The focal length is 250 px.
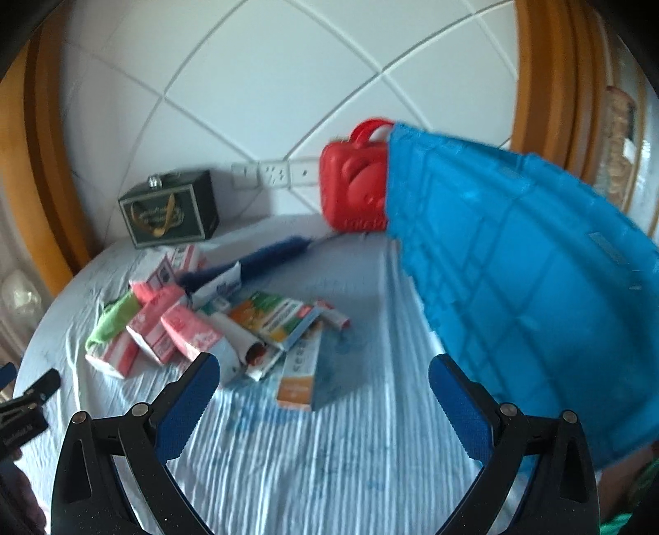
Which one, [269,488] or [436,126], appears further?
[436,126]

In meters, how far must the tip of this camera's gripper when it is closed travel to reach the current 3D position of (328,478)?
0.24

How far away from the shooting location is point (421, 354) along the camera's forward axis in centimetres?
37.1

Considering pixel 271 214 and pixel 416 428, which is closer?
pixel 416 428

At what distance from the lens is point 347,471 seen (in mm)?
243

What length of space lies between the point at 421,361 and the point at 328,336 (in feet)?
0.52

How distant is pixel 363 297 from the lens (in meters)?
0.48

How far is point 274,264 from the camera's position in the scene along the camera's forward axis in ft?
1.82

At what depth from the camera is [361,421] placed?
299 millimetres

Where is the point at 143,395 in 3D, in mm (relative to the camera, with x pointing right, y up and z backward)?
(-313, -204, -306)

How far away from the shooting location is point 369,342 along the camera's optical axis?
0.40 metres

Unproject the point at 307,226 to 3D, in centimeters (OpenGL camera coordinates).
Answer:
(-5.9, 13.3, -69.0)

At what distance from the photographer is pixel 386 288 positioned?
493 mm

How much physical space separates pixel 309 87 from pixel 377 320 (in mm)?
587

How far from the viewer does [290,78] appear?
0.50 m

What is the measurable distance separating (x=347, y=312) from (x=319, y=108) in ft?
1.72

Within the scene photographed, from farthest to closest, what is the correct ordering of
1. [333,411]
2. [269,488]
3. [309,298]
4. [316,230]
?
1. [316,230]
2. [309,298]
3. [333,411]
4. [269,488]

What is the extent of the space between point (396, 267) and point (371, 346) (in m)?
0.21

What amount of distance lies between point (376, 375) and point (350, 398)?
0.06 meters

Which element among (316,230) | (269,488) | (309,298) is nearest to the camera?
(269,488)

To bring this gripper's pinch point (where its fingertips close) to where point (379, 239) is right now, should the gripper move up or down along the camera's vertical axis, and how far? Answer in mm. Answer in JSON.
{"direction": "up", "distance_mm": 127}

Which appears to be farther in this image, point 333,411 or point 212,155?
point 212,155

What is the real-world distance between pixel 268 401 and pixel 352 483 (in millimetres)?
167

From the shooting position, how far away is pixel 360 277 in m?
0.53

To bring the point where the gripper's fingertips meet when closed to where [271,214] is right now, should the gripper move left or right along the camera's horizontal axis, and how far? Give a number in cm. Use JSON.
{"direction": "left", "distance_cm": 18.2}

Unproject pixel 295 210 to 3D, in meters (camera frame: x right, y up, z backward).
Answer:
(-0.103, 0.201, -0.771)

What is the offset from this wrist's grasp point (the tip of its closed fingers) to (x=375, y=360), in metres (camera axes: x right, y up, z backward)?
(0.071, -0.096, -0.243)
